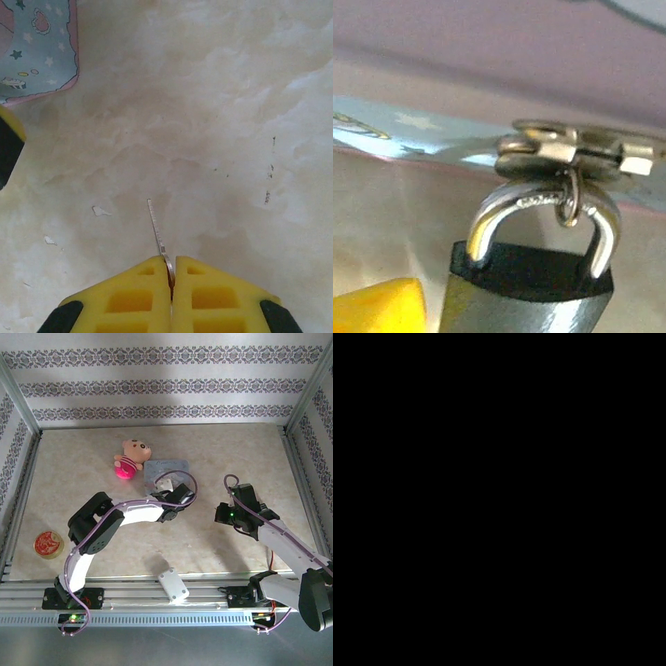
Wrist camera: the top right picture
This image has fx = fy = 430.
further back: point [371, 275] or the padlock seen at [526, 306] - point [371, 275]
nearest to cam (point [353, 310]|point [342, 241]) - point [353, 310]
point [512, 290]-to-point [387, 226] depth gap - 27 mm
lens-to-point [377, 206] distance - 106 mm
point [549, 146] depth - 60 mm
